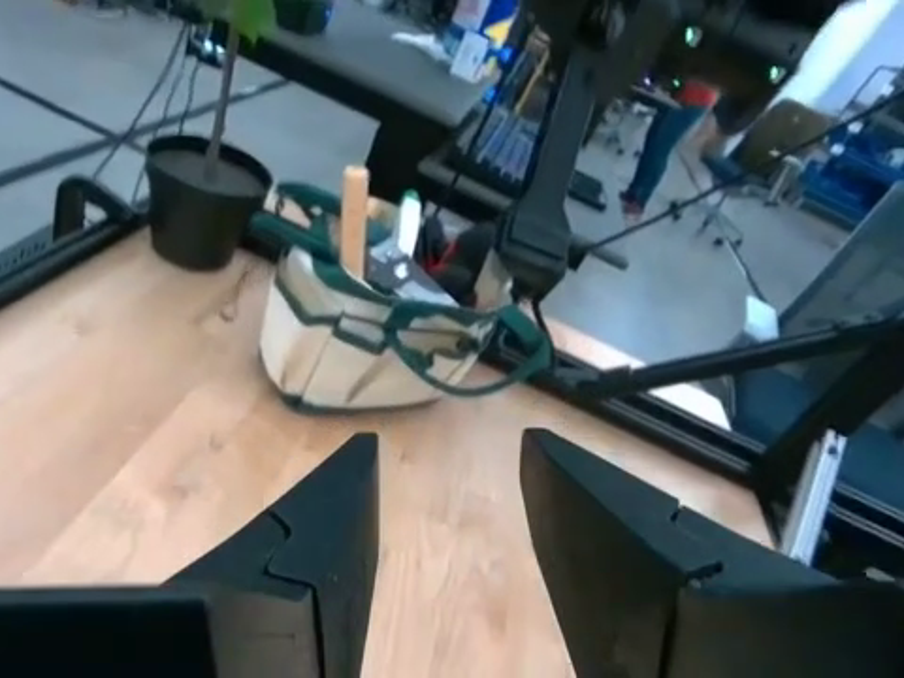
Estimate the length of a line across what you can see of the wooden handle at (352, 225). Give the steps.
True size ≈ 7.4 cm
Edges: (350, 273), (356, 166)
Size in the image = √((356 - 350)² + (273 - 166)²) = 107 px
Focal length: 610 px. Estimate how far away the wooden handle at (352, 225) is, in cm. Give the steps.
Depth = focal length × true size / size in the image = 610 × 7.4 / 107 = 42.2 cm
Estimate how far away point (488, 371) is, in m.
0.661
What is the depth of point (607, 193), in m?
1.137
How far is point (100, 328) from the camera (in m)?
0.493
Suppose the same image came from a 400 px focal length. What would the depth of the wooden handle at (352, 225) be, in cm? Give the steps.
Depth = focal length × true size / size in the image = 400 × 7.4 / 107 = 27.7 cm
